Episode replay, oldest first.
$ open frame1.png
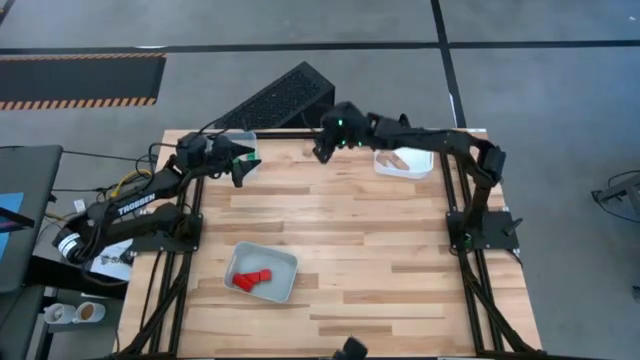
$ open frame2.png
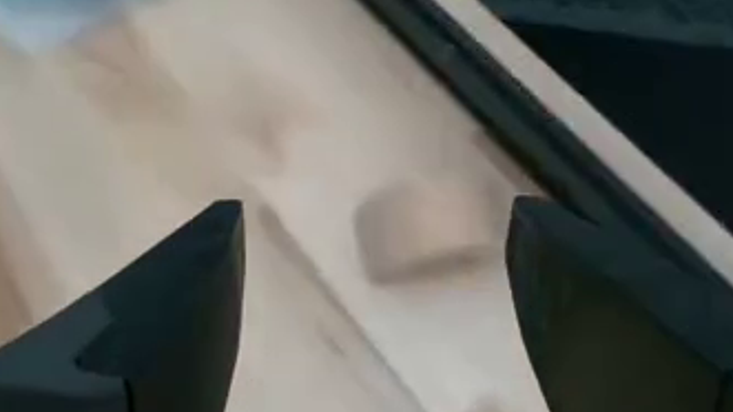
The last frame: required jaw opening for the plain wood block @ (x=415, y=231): 5.5 cm.
